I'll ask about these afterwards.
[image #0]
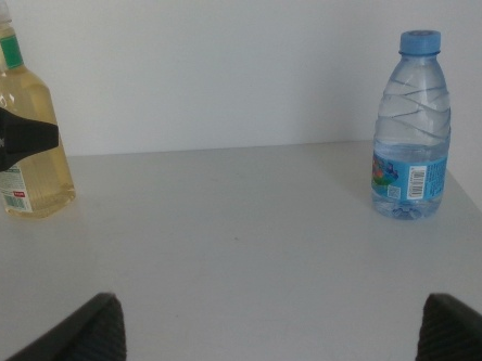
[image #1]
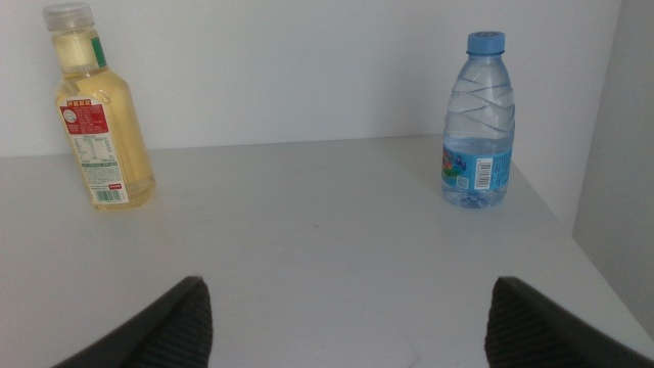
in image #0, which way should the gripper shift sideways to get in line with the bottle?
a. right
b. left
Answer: a
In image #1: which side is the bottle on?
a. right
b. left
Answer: b
